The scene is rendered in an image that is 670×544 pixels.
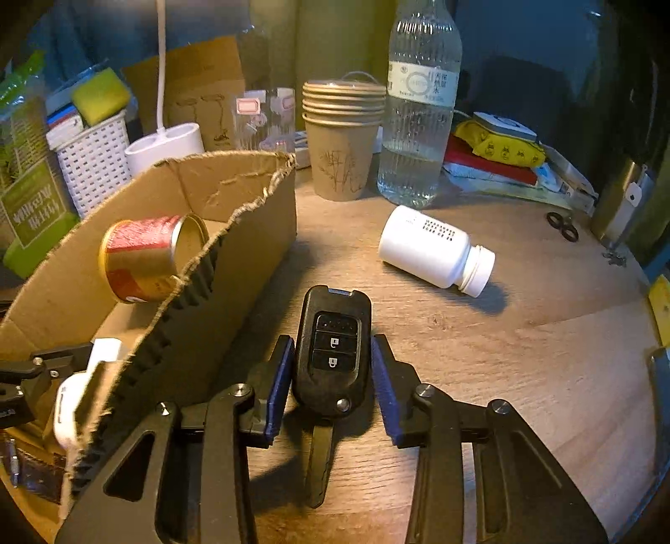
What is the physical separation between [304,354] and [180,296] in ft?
0.18

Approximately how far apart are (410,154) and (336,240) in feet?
0.34

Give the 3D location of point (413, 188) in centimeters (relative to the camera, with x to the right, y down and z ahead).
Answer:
(8.0, -8.2, 23.3)

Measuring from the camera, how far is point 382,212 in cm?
23.6

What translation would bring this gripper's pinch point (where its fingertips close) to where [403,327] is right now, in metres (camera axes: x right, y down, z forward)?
(0.043, -0.003, 0.023)

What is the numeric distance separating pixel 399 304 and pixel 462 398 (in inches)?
2.87

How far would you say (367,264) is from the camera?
0.19 metres

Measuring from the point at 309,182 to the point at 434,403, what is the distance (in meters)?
0.25

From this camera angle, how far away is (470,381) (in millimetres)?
126

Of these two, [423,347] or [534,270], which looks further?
[534,270]

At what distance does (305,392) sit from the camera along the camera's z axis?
0.323 feet

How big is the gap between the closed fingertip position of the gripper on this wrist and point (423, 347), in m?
0.06

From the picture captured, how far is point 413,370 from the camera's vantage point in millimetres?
89

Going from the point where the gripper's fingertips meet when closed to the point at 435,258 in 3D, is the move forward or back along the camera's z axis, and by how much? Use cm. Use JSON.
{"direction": "forward", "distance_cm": 2.2}

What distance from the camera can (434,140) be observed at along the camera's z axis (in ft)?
0.62

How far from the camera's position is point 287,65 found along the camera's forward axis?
284 mm

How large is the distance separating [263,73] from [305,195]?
19.4 centimetres

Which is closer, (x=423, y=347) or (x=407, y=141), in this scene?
(x=423, y=347)

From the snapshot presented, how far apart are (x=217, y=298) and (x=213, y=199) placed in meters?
0.13

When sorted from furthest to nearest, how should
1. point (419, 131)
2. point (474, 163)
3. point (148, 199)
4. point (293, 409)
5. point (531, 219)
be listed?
point (474, 163) > point (531, 219) > point (419, 131) > point (148, 199) > point (293, 409)

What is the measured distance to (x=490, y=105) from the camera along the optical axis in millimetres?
377

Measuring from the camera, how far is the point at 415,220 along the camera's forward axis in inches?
6.23

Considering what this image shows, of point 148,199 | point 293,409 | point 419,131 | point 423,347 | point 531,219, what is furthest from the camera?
point 531,219

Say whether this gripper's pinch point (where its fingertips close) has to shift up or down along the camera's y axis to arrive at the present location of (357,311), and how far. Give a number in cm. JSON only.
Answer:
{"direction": "up", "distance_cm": 1.9}

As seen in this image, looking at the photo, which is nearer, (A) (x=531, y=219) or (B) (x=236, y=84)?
(B) (x=236, y=84)

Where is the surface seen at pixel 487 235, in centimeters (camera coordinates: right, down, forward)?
(15.4, -3.7, 22.0)

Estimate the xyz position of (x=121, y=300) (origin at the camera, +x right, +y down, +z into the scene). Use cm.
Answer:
(-13.3, 1.7, 12.2)
